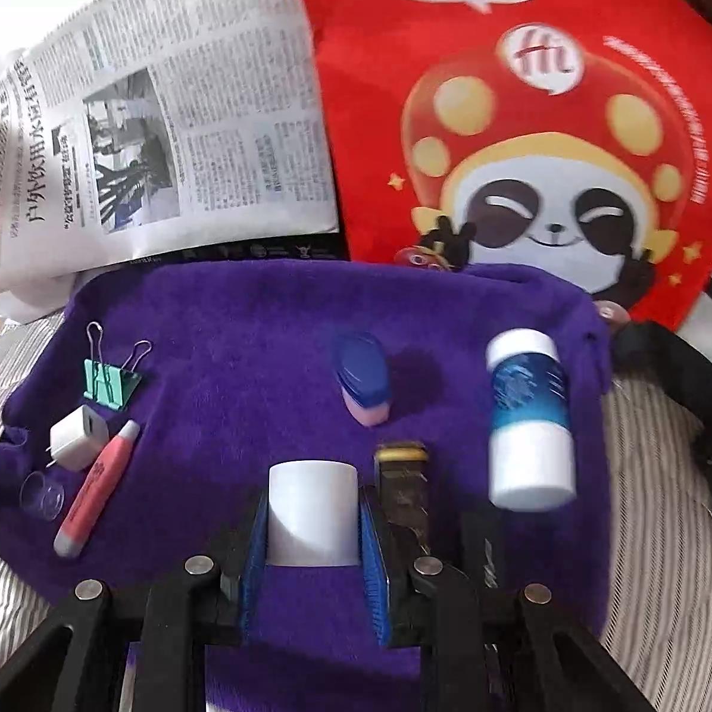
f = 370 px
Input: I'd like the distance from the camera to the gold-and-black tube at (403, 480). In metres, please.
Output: 0.146
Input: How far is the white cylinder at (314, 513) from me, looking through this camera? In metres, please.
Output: 0.102
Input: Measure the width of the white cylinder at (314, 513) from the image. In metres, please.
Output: 0.026
